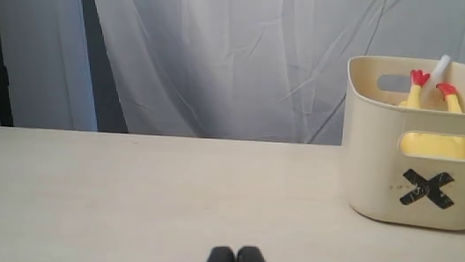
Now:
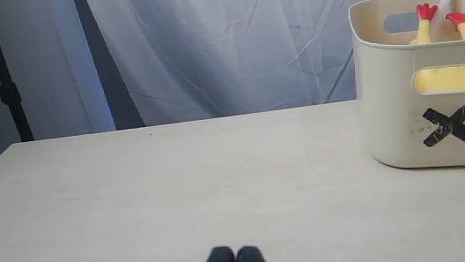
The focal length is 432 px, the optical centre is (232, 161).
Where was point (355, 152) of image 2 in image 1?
[333, 197]
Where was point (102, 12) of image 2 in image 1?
[108, 15]
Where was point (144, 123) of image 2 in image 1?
[128, 130]
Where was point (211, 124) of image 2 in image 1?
[198, 144]
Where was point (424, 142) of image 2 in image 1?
[401, 199]
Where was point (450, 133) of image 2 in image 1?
[426, 196]
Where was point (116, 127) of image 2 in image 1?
[98, 128]
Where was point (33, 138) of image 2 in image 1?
[13, 124]
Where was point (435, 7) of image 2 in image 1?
[428, 75]
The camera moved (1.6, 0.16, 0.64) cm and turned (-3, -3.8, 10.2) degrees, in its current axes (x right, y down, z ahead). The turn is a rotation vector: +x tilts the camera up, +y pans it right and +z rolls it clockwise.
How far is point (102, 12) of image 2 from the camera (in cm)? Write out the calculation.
In image 1: (108, 15)
Lens distortion: small
Corrected for the turn = (108, 15) rotated by (3, 3.8, -10.2) degrees = (111, 14)
Disparity in x = 111 − 102 = 9 px, too small to triangulate
Depth ≈ 85.9 cm
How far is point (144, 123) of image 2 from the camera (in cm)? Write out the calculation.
In image 1: (128, 130)
Lens distortion: small
Corrected for the turn = (128, 130) rotated by (3, 3.8, -10.2) degrees = (152, 124)
Disparity in x = 152 − 144 = 8 px, too small to triangulate
Depth ≈ 99.9 cm
